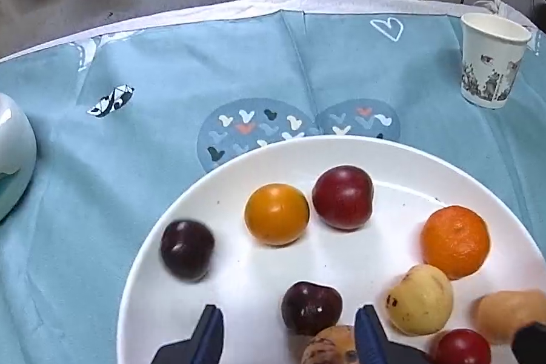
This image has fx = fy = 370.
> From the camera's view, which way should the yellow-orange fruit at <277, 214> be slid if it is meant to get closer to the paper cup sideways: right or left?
right
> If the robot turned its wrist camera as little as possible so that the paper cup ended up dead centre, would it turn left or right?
right
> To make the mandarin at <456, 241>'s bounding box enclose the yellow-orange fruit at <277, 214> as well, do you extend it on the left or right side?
left
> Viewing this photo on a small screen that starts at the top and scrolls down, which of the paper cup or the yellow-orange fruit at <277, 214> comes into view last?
the yellow-orange fruit
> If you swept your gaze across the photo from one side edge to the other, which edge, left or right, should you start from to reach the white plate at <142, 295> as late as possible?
right
